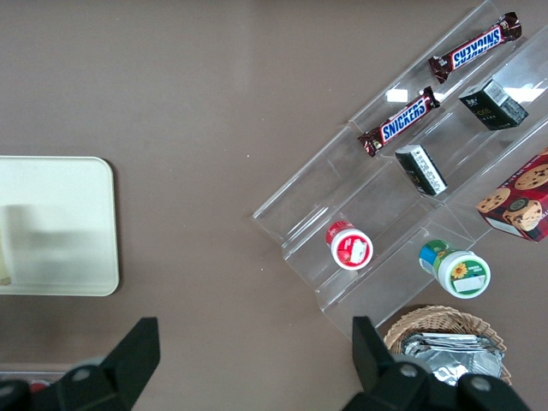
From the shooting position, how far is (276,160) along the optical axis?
593 millimetres

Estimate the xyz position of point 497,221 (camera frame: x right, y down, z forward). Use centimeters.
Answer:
(26.6, 2.2, 41.6)

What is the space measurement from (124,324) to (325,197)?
0.45 metres

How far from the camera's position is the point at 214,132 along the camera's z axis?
1.929 feet

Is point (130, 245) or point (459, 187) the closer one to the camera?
point (459, 187)

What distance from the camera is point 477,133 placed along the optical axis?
576 mm

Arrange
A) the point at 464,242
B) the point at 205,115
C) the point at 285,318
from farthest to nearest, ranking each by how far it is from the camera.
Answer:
1. the point at 285,318
2. the point at 205,115
3. the point at 464,242

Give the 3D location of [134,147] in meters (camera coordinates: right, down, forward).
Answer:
(-0.253, -0.097, 0.596)

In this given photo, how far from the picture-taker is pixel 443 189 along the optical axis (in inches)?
17.82

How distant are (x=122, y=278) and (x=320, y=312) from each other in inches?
14.74

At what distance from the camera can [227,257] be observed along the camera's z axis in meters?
0.62

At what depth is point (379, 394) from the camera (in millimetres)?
90

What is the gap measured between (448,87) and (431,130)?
2.72 inches

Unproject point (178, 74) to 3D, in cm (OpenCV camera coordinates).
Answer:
(-17.0, -21.6, 57.6)

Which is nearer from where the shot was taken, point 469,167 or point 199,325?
point 469,167

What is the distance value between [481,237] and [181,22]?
23.39 inches

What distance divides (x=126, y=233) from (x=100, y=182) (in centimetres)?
10.0

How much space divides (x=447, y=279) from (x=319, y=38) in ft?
1.37

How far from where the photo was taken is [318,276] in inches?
23.38

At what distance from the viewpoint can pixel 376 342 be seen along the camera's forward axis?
4.59 inches

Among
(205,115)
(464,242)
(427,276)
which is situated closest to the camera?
(464,242)

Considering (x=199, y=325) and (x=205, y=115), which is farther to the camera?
(x=199, y=325)

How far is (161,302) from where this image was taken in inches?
25.14
